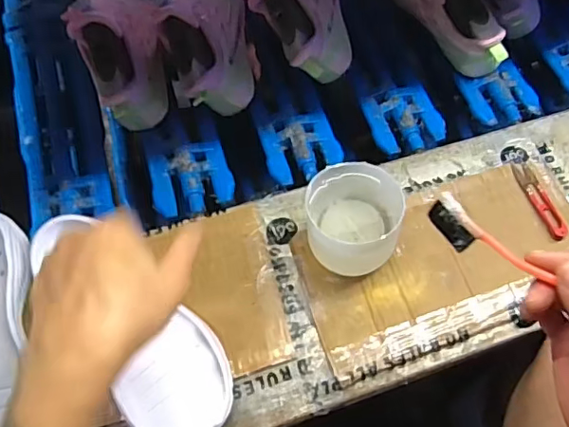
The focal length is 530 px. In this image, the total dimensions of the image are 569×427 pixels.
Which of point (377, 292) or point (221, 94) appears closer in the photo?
point (377, 292)

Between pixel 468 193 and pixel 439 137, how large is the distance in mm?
108

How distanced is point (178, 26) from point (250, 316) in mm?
354

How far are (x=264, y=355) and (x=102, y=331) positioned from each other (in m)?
0.23

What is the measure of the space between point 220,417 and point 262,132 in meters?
0.36

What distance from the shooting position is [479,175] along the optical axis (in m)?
0.59

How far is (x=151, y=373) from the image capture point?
52.6 cm

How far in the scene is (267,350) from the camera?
0.53m

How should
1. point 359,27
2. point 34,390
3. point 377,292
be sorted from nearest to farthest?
point 34,390
point 377,292
point 359,27

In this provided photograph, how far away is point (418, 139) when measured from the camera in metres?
0.66

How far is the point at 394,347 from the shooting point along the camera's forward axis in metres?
0.51

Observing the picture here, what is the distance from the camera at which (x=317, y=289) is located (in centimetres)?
55.1

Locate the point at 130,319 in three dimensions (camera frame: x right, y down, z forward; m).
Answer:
(-0.089, 0.063, 0.333)

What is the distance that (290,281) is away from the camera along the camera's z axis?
22.02 inches

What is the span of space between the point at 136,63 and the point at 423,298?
0.43 meters

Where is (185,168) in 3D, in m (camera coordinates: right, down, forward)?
(-0.114, -0.054, 0.661)

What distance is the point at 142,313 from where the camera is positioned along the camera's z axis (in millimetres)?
339

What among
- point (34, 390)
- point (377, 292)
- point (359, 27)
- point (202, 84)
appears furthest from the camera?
point (359, 27)

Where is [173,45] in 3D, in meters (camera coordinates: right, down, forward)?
(-0.127, -0.199, 0.657)

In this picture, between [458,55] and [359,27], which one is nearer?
[458,55]

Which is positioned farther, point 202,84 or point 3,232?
point 202,84

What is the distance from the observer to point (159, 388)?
0.51m

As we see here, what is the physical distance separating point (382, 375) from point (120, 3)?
1.802 feet
